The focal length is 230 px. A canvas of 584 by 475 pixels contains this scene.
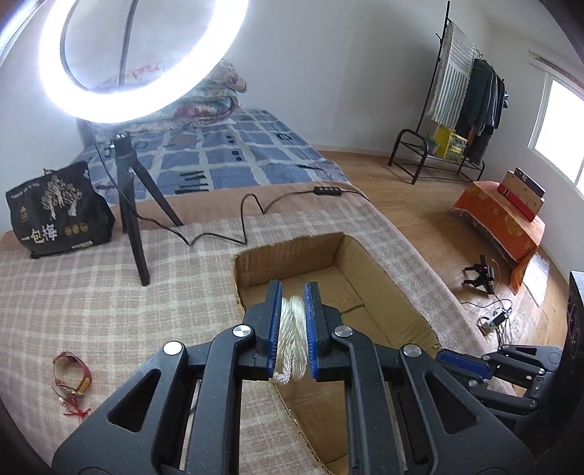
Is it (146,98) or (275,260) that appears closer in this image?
(146,98)

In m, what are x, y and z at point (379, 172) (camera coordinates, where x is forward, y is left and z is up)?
(1.598, -0.668, 0.448)

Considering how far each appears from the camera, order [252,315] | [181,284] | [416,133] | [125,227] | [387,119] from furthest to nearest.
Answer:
[387,119] → [416,133] → [125,227] → [181,284] → [252,315]

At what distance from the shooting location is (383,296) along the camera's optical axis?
261 millimetres

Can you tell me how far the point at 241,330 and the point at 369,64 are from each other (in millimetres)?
1903

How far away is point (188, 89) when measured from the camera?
0.612 ft

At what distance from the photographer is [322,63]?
1.237m

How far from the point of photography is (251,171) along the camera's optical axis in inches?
22.81

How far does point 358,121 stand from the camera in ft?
5.372

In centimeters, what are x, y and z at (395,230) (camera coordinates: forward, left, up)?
(44.5, -22.0, 0.2)

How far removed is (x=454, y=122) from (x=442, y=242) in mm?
1286

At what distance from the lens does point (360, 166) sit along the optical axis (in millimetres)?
1622

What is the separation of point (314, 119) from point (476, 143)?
1.682 m

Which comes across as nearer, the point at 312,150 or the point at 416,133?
the point at 312,150

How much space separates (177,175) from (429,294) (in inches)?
24.33

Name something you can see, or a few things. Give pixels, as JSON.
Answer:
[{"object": "pearl necklace", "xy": [289, 338]}]

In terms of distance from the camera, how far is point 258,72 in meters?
1.164

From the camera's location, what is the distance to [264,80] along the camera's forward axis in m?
1.218
